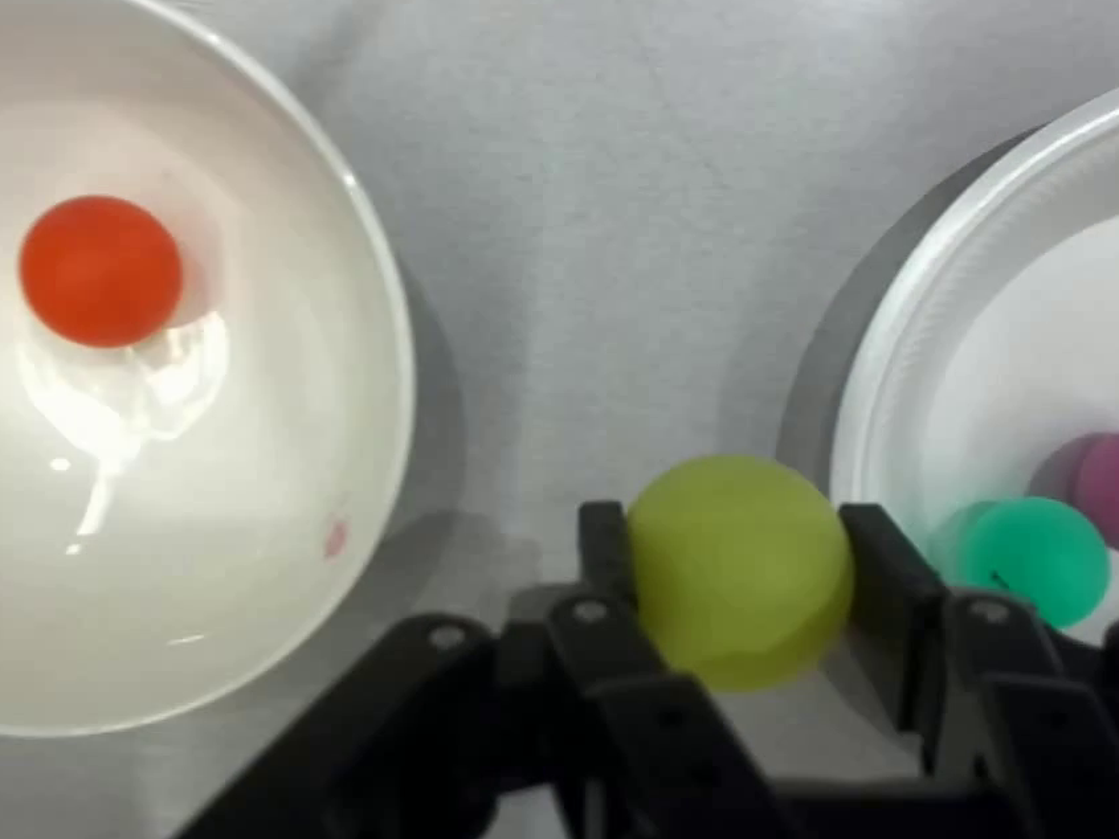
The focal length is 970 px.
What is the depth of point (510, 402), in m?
0.30
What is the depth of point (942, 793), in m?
0.10
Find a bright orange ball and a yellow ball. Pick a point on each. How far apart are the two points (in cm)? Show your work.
Bright orange ball: at (98, 254), depth ~ 24.7 cm
Yellow ball: at (739, 541), depth ~ 15.3 cm
Offset across the image ~ 15.8 cm
Depth offset = 24.7 - 15.3 = 9.4 cm
Distance = sqrt(offset across the image**2 + depth offset**2) = sqrt(15.8**2 + 9.4**2) = 18.4 cm
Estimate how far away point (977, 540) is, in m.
0.29
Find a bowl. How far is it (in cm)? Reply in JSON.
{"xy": [40, 528], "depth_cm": 27.9}
